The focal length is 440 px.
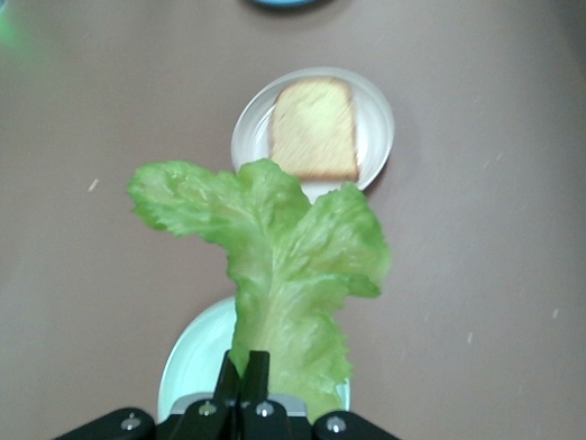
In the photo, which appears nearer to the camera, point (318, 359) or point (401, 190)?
point (318, 359)

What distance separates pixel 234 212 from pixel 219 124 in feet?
1.453

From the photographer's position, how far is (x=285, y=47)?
0.633 m

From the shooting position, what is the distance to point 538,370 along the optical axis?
1.407ft

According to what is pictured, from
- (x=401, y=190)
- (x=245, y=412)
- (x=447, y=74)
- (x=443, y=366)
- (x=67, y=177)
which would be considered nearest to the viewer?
(x=245, y=412)

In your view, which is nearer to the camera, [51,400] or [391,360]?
[391,360]

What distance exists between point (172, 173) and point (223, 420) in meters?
0.121

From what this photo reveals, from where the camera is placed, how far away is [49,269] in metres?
0.559

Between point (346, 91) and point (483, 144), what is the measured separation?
0.178 metres

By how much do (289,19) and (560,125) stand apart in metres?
0.397

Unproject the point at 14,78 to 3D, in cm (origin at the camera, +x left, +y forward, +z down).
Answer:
(46.7, 70.5, -23.8)

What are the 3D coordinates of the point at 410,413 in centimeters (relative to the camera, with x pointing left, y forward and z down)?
(-11.6, 43.3, 19.2)

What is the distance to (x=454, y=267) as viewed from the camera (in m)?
0.479

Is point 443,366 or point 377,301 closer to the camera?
point 443,366

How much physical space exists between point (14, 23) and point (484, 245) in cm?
85.5

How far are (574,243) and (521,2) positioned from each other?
345mm

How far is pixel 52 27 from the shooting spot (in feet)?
2.413

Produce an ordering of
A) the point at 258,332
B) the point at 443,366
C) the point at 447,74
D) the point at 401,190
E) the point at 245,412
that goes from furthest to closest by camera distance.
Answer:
the point at 447,74 > the point at 401,190 > the point at 443,366 > the point at 258,332 > the point at 245,412

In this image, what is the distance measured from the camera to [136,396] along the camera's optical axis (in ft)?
1.577

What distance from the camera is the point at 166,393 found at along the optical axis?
456mm

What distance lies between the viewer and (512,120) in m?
0.533

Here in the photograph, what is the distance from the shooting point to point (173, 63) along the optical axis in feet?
2.160

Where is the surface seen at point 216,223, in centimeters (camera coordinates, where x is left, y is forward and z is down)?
(3.2, 18.2, 0.2)
